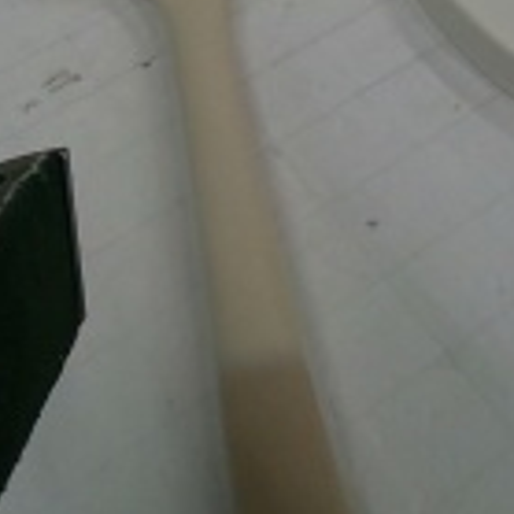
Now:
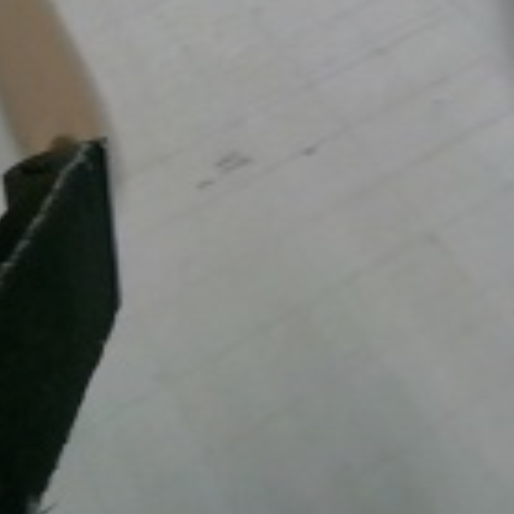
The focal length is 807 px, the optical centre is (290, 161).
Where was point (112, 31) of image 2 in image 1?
out of view
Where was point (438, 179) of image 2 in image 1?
[286, 86]
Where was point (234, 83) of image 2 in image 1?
out of view
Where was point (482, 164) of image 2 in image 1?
[335, 68]
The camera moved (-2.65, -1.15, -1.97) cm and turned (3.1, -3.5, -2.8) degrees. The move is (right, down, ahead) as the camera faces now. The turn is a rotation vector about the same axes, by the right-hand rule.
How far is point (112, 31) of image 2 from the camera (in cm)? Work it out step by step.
Match in image 1: out of view, so can't triangulate
Depth by eye ≈ 25.1 cm
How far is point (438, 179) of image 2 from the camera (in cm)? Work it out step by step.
Match in image 1: (286, 86)
Lens distortion: small
Corrected for the turn = (286, 86) rotated by (-3.1, 3.5, 2.8) degrees = (338, 131)
Shift in x = 338 − 438 = -100 px
Pixels from centre = 338 − 290 = 48 px
Depth = (focal length × move right − pixels from centre × move ahead) / shift = (807 × (-2.65) − 48 × (-1.97)) / (-100) = (-2138.55 − (-94.56)) / (-100) = -2043.99 / (-100) = 20.4 cm
